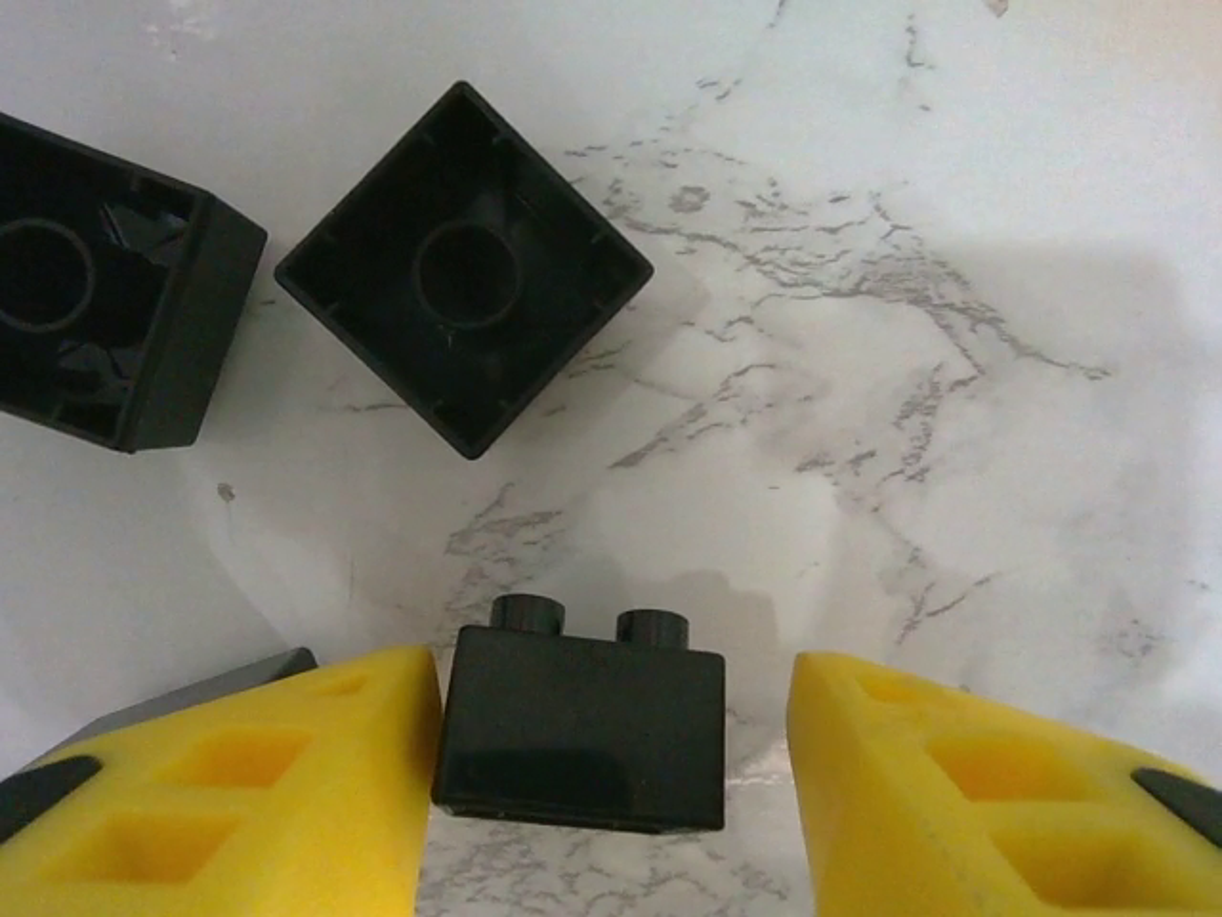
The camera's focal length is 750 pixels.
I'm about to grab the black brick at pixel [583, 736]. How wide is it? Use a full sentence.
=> Side to side, the width of the black brick at pixel [583, 736] is about 19 mm.
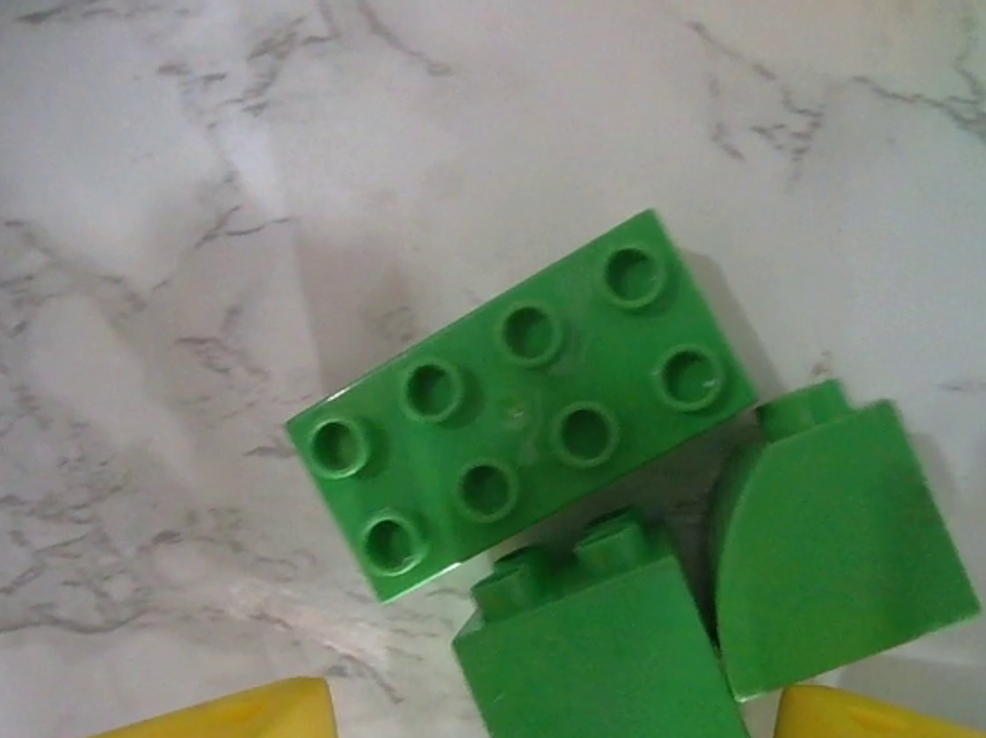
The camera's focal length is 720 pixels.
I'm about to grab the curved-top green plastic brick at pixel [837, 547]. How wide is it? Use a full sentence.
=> Side to side, the width of the curved-top green plastic brick at pixel [837, 547] is about 27 mm.
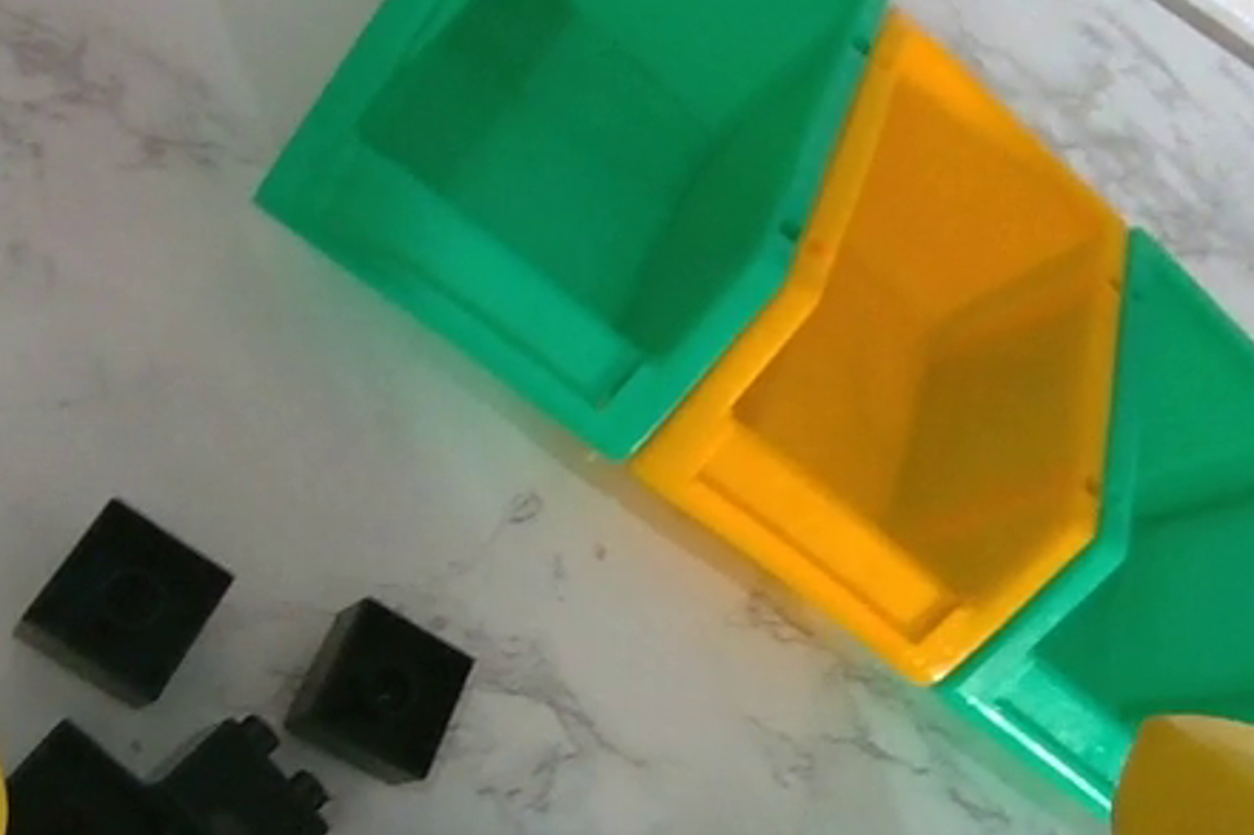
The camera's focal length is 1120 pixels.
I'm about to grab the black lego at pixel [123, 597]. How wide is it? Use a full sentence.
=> Side to side, the width of the black lego at pixel [123, 597] is about 31 mm.
